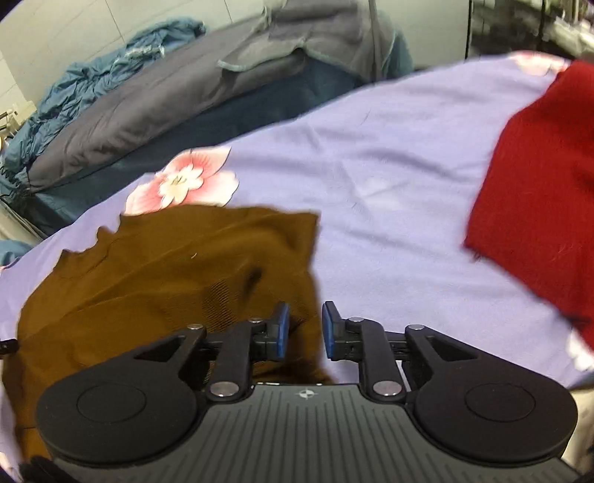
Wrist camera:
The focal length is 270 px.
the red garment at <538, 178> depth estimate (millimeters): 190
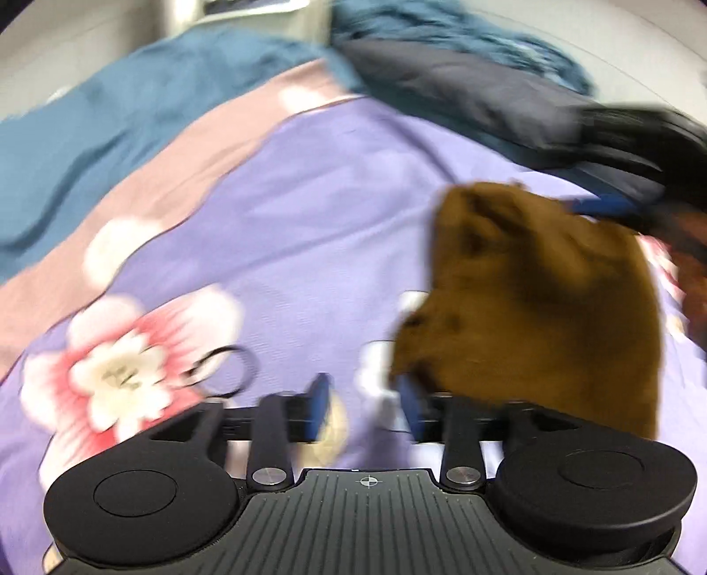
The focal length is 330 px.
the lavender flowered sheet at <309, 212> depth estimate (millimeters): 266
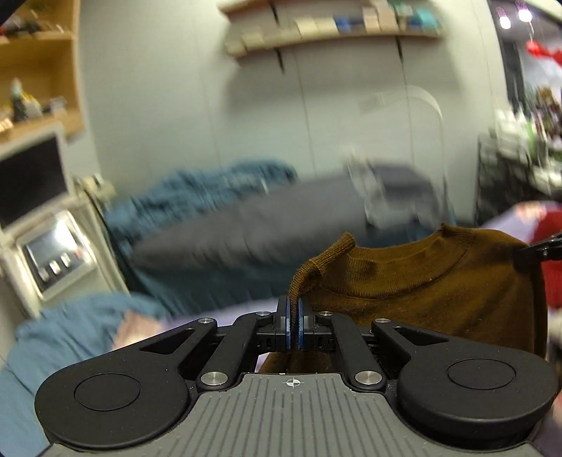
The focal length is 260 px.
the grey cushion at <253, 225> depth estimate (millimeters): 1075
